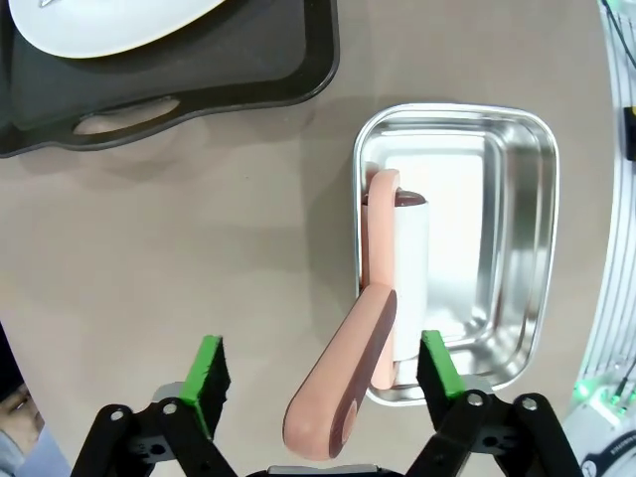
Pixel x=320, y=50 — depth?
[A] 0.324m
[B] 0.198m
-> [B] 0.198m
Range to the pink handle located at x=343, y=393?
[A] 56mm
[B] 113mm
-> [B] 113mm
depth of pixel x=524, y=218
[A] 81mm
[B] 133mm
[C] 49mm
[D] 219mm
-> [D] 219mm
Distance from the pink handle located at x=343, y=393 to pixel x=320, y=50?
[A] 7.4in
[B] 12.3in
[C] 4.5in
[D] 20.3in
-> [A] 7.4in
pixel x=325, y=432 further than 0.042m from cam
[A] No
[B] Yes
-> [B] Yes
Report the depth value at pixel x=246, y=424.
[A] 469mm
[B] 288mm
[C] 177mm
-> [B] 288mm
